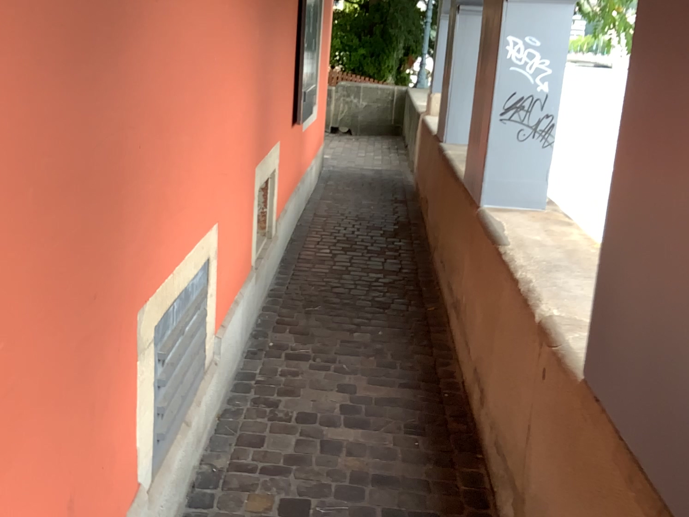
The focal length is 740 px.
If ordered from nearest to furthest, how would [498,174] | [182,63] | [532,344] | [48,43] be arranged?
[48,43] < [182,63] < [532,344] < [498,174]

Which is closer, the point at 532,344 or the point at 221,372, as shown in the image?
the point at 532,344

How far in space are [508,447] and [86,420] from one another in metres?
1.31

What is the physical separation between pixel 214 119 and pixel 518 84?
1.43 m

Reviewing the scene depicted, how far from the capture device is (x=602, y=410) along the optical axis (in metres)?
1.45

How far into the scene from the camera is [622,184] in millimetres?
1444

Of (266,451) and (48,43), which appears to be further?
(266,451)

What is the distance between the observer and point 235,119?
2.82 m

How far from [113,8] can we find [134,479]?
1075mm

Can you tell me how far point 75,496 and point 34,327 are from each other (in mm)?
432

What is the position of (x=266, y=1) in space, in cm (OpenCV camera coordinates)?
(-36, -117, 333)

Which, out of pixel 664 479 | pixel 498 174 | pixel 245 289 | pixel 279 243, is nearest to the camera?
pixel 664 479

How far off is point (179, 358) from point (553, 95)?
1979 mm

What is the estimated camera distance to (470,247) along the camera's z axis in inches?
127

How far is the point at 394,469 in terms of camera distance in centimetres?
256

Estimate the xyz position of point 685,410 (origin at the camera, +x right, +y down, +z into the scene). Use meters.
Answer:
(0.52, 0.23, 1.14)

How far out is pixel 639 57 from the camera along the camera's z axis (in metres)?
1.41

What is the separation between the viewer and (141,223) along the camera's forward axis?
1.67 m

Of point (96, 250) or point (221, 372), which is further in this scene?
point (221, 372)

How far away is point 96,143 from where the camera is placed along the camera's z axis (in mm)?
1338

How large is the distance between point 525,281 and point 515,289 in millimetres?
39

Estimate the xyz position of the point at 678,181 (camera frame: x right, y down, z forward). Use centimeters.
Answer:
(53, -12, 119)

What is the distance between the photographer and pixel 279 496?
92.2 inches
